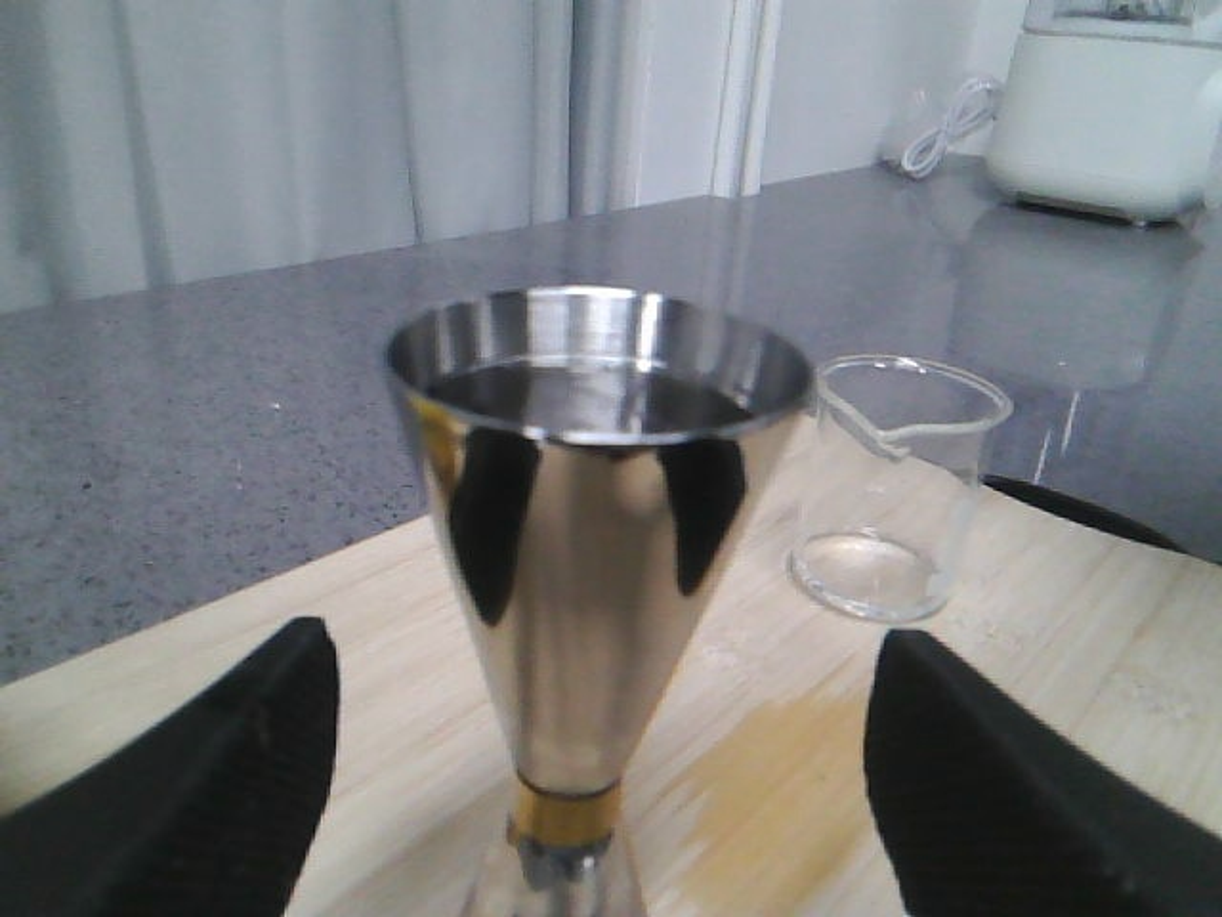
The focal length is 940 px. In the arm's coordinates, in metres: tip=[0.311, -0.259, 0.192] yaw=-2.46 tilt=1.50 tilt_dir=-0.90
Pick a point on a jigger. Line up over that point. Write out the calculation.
Jigger: at (600, 562)
Going straight down, the gripper lands at: (604, 732)
Gap right in the image ~ -0.002 m
Gap up in the image ~ -0.011 m (measured parallel to the ground, though from here the point appears above the landing spot)
Image right, in the arm's axes = (cos(yaw), sin(yaw)) = (cos(-2.46), sin(-2.46)) = (-0.777, -0.630)
Image up, in the arm's axes = (-sin(yaw), cos(yaw)) = (0.630, -0.777)
Move = gap right * image right + gap up * image up = -0.002 * (-0.777, -0.630) + (-0.011) * (0.630, -0.777) = (-0.005, 0.010) m
Goal = tip + move = (0.311, -0.259) + (-0.005, 0.010) = (0.306, -0.249) m
Length of the move = sqrt((-0.005)**2 + 0.010**2) = 0.011 m
Already lined up (within 0.02 m)? 0.011 < 0.02, so yes
